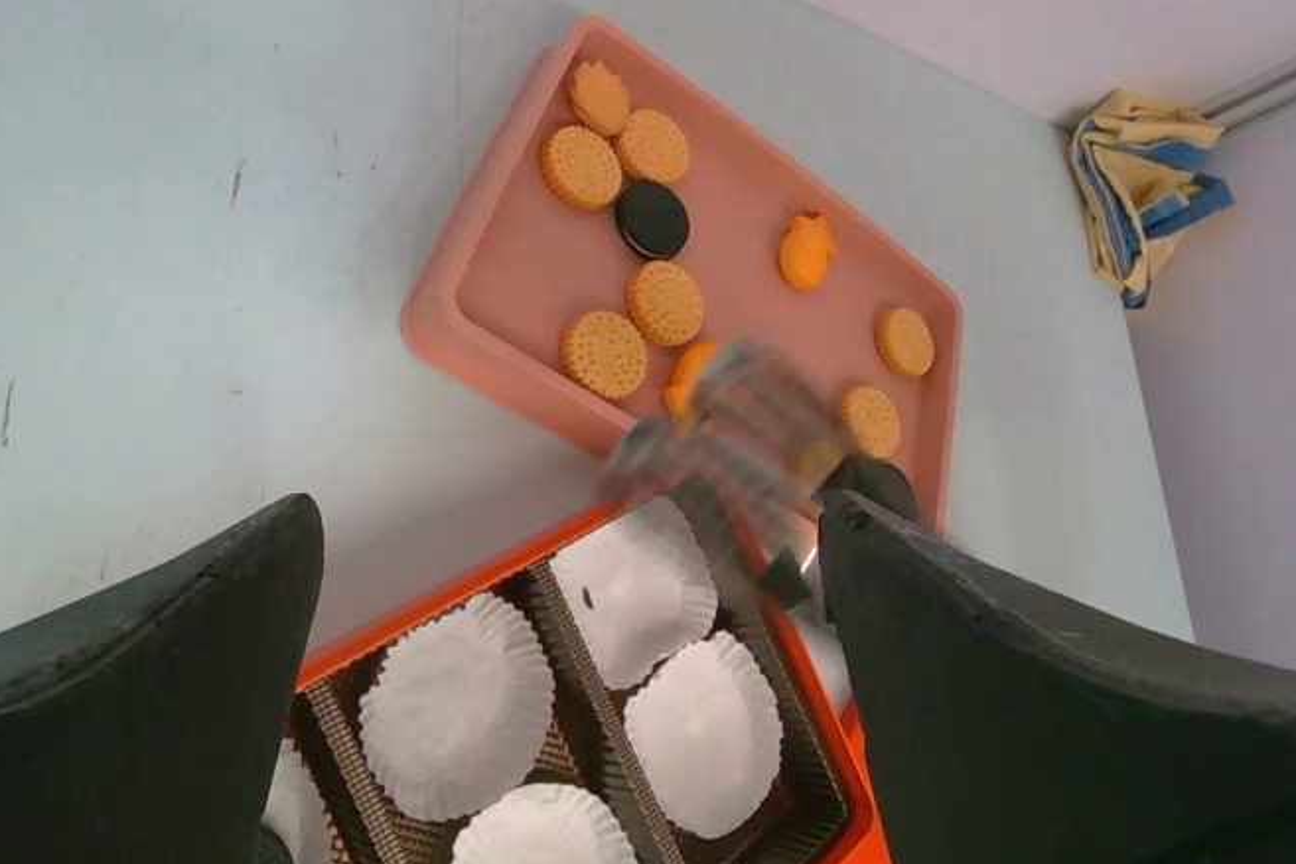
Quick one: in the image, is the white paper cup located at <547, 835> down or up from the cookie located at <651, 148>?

down

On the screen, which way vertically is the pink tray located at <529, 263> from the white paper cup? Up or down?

up

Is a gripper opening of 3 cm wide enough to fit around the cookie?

no

